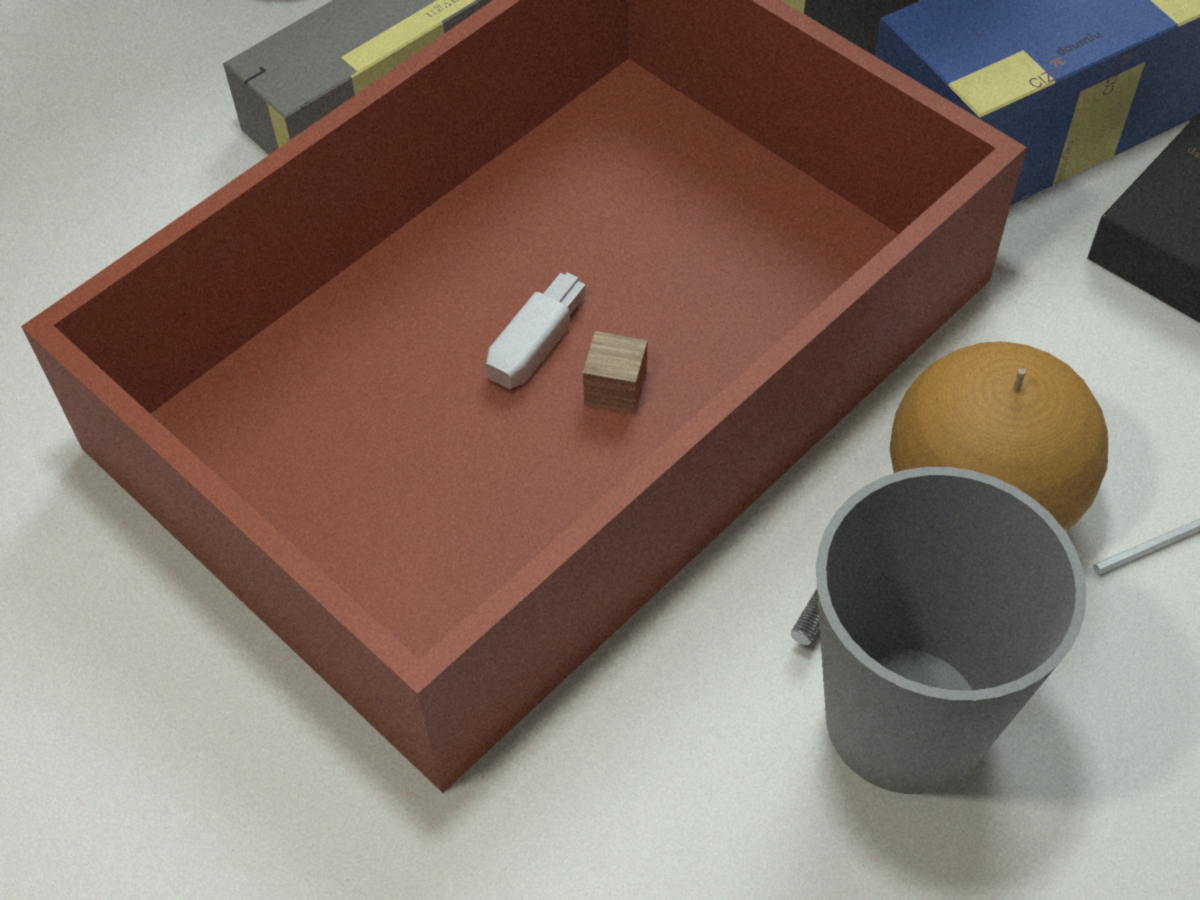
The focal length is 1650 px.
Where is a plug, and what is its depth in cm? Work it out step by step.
Location: (534, 332)
Endpoints: (517, 314), (554, 344)
Size in pixels = sqrt((554 - 517)^2 + (344 - 314)^2) = 48 px
Physical size: about 1.8 cm
Depth = focal length * physical size / size in pixels = 1650 * 1.8 / 48 = 61.9 cm
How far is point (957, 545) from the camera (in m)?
0.520
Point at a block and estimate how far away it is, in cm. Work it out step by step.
Location: (615, 372)
Endpoints: (608, 408), (621, 336)
Size in pixels = sqrt((621 - 608)^2 + (408 - 336)^2) = 73 px
Physical size: about 2.8 cm
Depth = focal length * physical size / size in pixels = 1650 * 2.8 / 73 = 63.3 cm
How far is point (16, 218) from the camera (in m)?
0.691
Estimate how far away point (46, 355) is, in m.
0.562
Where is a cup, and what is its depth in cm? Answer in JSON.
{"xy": [939, 620], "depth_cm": 55.0}
